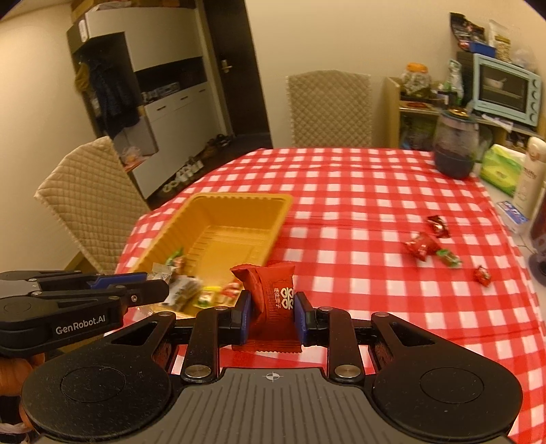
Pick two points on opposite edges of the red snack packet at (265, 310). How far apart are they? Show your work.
Real size ≈ 4.6 cm
Endpoints: (265, 266), (266, 351)
Size in pixels = √((266 − 265)² + (351 − 266)²) = 85 px
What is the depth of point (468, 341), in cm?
24.1
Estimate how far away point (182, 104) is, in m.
2.42
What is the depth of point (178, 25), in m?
2.00
